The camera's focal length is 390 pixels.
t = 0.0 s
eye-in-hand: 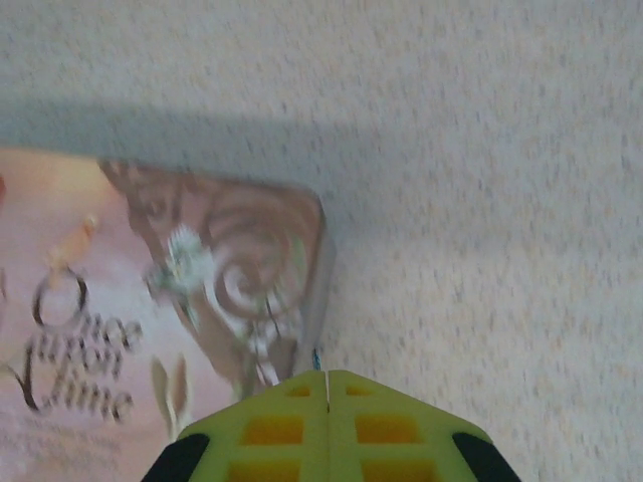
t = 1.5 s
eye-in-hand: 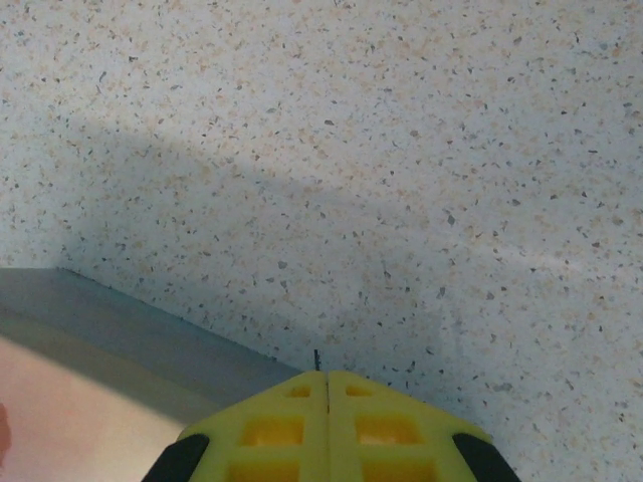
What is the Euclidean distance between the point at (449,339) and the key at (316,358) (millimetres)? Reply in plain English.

Estimated: 58 mm.

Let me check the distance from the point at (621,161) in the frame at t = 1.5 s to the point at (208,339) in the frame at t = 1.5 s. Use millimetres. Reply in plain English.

Estimated: 191 mm.

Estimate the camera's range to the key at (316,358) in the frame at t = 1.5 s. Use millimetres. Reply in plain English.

Close to 175 mm.

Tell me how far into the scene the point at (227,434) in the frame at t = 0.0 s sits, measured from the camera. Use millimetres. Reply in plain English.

About 64 mm from the camera.

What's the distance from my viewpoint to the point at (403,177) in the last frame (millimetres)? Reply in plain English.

Approximately 177 mm.

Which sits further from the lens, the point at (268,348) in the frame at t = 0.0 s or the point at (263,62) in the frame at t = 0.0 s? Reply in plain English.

The point at (263,62) in the frame at t = 0.0 s, I'd say.

